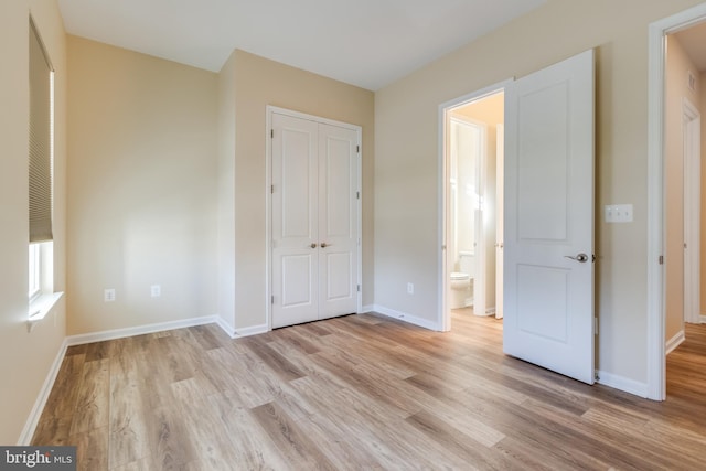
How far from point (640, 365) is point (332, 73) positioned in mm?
3758

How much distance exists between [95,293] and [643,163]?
4.49 metres

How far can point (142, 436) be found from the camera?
173 centimetres

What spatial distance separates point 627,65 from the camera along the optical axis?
2152 millimetres

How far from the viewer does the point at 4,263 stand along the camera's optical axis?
1415 mm

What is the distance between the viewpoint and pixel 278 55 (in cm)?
336

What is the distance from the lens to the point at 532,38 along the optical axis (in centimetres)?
262

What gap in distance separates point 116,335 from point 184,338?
0.67 m

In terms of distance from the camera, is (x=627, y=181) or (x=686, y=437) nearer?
(x=686, y=437)

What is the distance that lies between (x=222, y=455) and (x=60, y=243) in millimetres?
2315

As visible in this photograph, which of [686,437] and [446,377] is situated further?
[446,377]

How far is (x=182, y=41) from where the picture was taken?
3098mm

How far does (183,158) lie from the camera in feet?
11.6

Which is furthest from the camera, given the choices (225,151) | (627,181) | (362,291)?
(362,291)

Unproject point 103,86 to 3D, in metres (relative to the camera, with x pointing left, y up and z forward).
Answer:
(2.37, 1.41, 3.15)

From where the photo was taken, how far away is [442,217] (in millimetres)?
3389

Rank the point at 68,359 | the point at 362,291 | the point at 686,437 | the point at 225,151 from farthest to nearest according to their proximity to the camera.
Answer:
the point at 362,291
the point at 225,151
the point at 68,359
the point at 686,437

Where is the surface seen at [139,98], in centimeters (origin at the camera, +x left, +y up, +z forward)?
(214, 137, 332)

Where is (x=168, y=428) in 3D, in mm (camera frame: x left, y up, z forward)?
(1002, -1047, 1797)

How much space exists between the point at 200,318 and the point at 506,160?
345 centimetres

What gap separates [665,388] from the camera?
84.1 inches

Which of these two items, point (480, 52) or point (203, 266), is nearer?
point (480, 52)

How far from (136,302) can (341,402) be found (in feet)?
8.08
